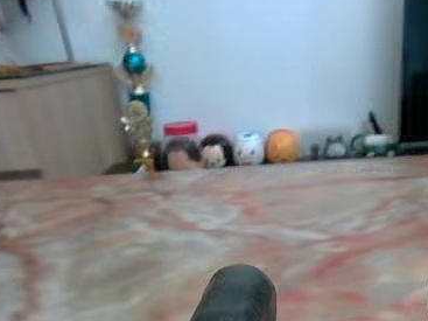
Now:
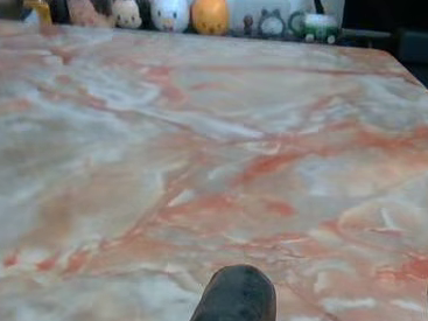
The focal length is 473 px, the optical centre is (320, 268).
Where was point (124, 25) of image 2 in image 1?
[211, 165]
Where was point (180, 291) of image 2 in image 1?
out of view
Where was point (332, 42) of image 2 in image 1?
[392, 155]
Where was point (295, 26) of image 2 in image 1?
[357, 146]
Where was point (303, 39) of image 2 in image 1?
[365, 155]
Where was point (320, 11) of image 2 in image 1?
[378, 132]
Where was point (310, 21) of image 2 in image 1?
[370, 141]
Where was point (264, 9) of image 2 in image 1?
[328, 138]
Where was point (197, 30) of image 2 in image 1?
[272, 161]
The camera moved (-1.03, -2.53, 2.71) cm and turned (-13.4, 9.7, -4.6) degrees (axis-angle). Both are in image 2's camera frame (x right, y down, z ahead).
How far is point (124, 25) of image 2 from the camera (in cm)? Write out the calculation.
Same point in image 1: (211, 165)
Lens distortion: small
Corrected for the turn = (211, 165) rotated by (13.4, -9.7, 4.6) degrees = (123, 17)
Disparity in y = 17 - 25 = -8 px, too small to triangulate
Estimated depth ≈ 121.4 cm
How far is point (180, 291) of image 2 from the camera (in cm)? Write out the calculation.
Same point in image 1: out of view, so can't triangulate
Estimated depth ≈ 30.5 cm
